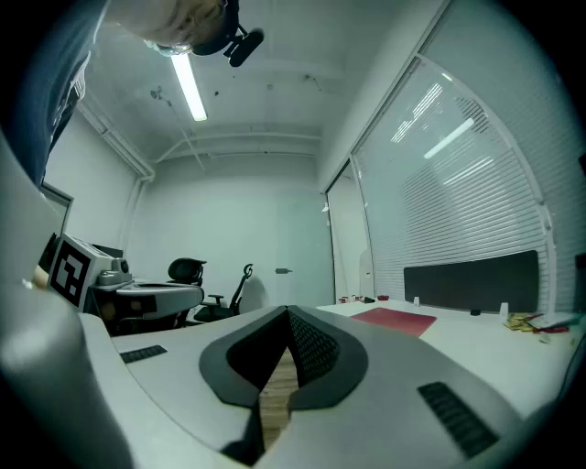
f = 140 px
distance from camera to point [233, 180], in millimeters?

2510mm

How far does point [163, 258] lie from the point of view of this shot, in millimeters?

2054mm

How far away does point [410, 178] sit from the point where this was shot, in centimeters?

76.4cm

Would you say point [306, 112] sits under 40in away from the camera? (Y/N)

N

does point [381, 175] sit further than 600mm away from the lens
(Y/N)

Y

